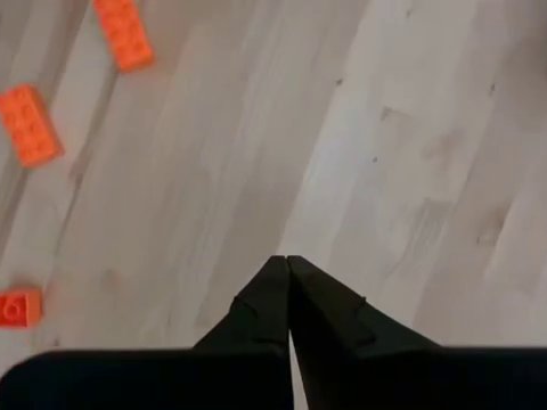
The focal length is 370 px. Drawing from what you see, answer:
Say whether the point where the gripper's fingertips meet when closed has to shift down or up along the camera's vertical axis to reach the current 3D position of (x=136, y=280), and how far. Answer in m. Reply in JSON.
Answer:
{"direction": "down", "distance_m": 0.051}

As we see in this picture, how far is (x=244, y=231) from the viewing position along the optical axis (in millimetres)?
337

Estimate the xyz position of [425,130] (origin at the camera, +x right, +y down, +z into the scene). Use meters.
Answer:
(0.140, -0.069, 0.348)

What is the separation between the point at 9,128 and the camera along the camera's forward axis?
0.298m

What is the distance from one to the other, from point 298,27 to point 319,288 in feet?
1.018

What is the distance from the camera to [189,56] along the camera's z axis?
12.91 inches

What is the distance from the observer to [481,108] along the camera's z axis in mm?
352

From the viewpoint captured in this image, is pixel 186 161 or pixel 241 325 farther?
pixel 186 161

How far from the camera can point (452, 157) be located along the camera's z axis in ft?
1.152

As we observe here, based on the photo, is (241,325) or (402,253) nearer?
(241,325)

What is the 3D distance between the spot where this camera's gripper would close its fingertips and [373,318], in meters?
0.043

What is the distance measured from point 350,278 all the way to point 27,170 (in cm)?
31.3

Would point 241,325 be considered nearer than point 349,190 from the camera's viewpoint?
Yes

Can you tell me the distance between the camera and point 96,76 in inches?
12.67

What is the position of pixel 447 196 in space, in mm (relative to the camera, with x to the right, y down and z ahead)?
(161, -8, 352)

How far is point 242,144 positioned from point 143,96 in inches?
3.93

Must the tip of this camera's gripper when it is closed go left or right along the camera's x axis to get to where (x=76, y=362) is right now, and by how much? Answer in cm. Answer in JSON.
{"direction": "left", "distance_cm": 2.2}

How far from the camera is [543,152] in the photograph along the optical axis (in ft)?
1.176

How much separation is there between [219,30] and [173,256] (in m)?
0.211

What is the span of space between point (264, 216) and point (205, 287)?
85 millimetres

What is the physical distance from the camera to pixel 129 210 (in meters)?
0.328

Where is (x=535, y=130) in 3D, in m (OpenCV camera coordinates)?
(0.244, -0.070, 0.357)

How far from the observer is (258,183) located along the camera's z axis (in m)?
0.337

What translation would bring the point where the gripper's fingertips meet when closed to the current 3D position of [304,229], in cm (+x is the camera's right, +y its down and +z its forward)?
(2.4, 0.4, 23.2)

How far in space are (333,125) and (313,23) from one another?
0.095 meters
